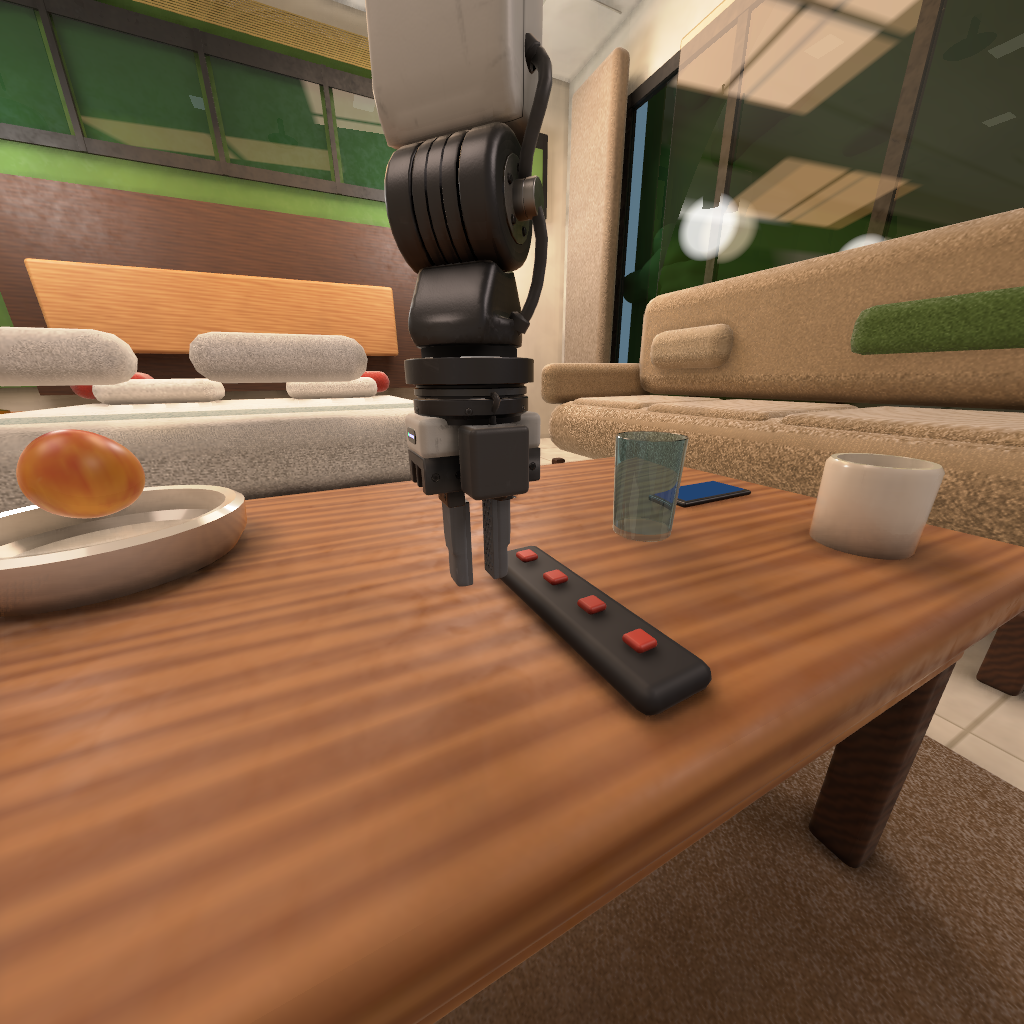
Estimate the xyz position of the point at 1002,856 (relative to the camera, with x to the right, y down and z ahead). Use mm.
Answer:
(655, 460, 526)

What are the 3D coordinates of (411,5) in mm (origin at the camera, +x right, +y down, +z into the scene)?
(-40, -202, 157)

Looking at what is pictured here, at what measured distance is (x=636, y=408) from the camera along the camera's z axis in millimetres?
1697

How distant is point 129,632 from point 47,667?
0.041m

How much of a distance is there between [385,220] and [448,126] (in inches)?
143.34

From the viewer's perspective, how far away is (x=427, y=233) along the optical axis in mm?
180

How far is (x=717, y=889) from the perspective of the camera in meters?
0.495

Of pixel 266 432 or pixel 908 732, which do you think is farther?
pixel 266 432

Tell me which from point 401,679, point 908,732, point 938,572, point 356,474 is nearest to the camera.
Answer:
point 401,679

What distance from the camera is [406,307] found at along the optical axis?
3223 mm

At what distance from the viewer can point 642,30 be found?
2.638 m

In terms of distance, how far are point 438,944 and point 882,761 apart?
0.588 metres

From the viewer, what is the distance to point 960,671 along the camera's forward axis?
2.873 ft

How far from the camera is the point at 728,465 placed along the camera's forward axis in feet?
4.108

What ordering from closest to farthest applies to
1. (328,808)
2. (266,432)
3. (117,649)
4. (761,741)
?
(328,808) → (761,741) → (117,649) → (266,432)

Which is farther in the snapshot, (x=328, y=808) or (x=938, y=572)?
(x=938, y=572)

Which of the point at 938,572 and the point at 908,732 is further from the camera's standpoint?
the point at 908,732

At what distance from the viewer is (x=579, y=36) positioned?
9.453 feet

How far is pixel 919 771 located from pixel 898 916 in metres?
0.270

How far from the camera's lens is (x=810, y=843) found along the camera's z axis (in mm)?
543

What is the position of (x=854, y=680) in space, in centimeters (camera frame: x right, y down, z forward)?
(20.6, 10.2, 23.7)

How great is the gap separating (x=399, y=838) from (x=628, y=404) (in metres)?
1.791

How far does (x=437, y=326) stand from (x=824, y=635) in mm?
316
